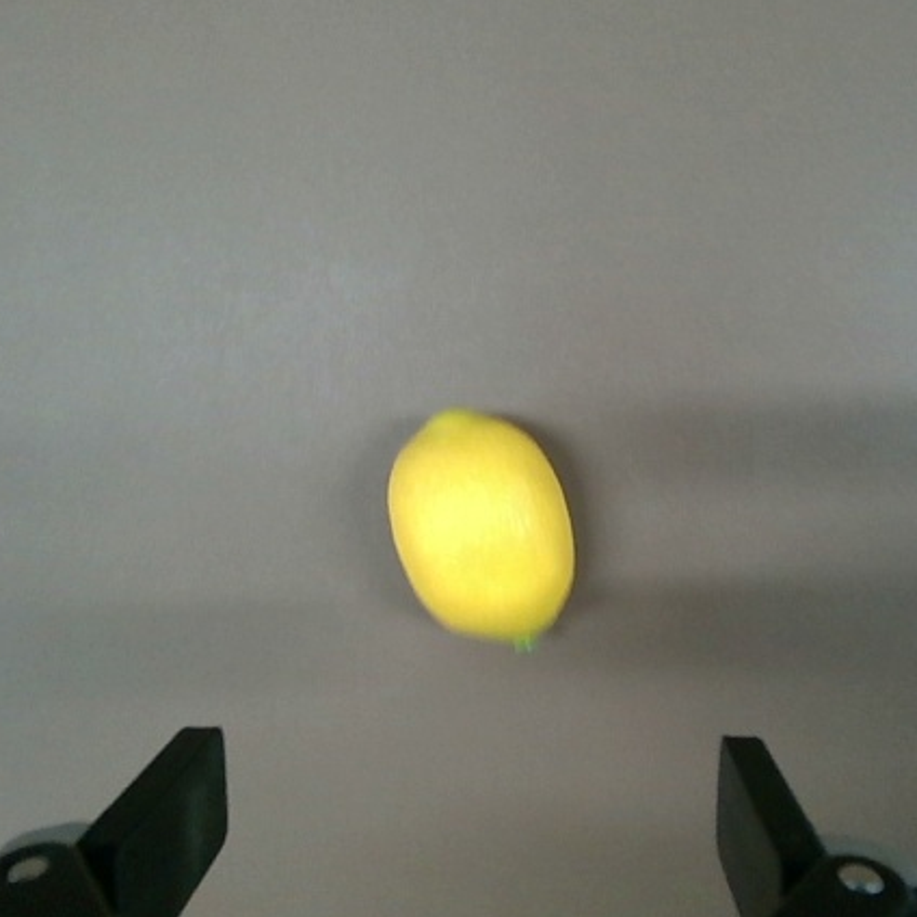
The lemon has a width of 6.5 centimeters.
